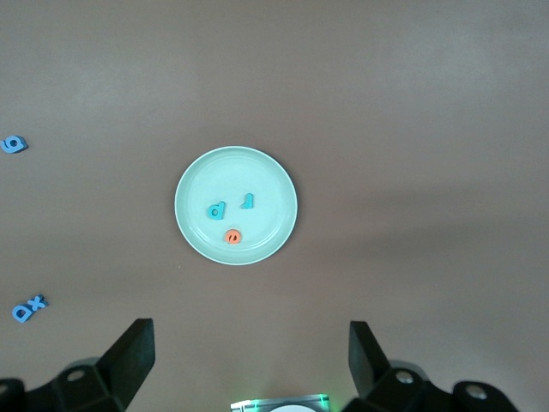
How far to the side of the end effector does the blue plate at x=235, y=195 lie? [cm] left: 5.4 centimetres
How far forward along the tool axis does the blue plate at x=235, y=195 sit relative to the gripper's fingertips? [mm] 401 millimetres
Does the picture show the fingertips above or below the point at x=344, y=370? above
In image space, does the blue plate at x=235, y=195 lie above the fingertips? yes
